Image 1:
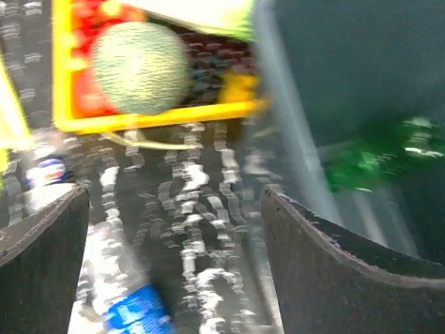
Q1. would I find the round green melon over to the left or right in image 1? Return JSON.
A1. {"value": "left"}

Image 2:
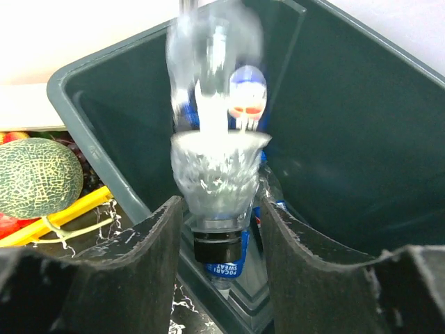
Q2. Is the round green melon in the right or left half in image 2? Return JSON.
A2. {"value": "left"}

